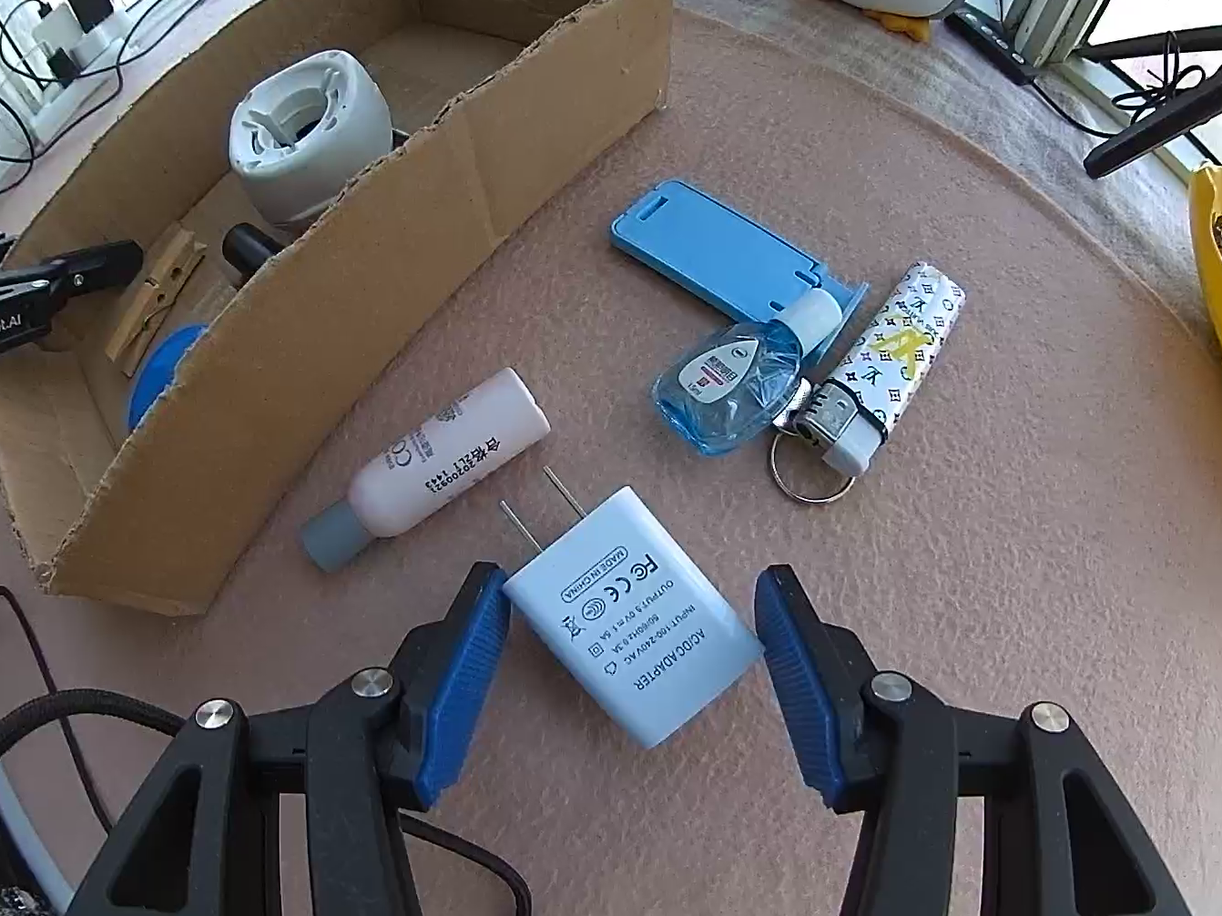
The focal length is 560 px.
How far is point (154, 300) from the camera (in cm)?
15.0
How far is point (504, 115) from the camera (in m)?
0.12
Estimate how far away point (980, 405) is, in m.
0.16
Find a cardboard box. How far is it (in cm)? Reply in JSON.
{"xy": [473, 178], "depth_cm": 13.1}
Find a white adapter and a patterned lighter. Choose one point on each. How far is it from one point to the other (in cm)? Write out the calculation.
White adapter: at (615, 596), depth ~ 10.8 cm
Patterned lighter: at (852, 412), depth ~ 14.0 cm
Difference across the image ~ 7.2 cm
Depth difference = 14.0 - 10.8 = 3.2 cm
Distance = sqrt(difference across the image**2 + depth difference**2) = sqrt(7.2**2 + 3.2**2) = 7.9 cm
